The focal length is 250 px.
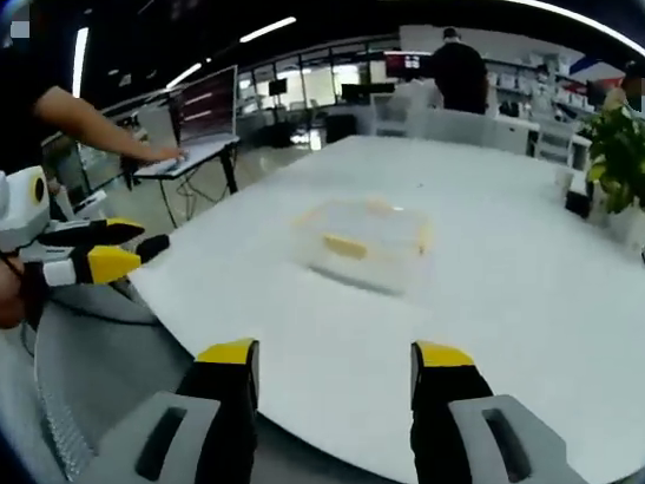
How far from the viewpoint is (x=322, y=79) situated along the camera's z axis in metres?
4.806

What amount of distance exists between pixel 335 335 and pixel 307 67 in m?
6.216

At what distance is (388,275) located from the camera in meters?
0.347

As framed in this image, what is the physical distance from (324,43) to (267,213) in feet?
19.820

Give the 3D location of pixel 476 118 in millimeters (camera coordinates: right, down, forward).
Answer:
(733, -585, 918)

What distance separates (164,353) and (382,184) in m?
0.595

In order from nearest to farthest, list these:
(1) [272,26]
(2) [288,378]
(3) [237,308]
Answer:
(2) [288,378]
(3) [237,308]
(1) [272,26]

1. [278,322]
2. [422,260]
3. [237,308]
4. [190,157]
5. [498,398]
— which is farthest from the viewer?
[190,157]

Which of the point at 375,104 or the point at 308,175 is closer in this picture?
the point at 308,175

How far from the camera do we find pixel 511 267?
30.9 cm

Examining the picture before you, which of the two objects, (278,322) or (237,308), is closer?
(278,322)

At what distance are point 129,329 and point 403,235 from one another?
459 millimetres

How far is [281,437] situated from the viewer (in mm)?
183

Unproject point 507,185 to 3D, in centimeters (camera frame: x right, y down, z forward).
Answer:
(52.0, -15.4, 55.0)

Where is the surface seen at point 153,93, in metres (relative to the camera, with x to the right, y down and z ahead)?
(-4.196, -3.572, 4.279)

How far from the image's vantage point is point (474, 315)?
10.20 inches

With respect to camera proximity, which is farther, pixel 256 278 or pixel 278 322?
pixel 256 278

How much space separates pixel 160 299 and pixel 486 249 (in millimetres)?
561

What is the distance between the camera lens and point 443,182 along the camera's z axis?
0.601 meters

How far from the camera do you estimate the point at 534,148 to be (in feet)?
6.338

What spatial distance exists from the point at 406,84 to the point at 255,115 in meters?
3.812

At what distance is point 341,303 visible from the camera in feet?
1.037

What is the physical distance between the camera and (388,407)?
193 mm
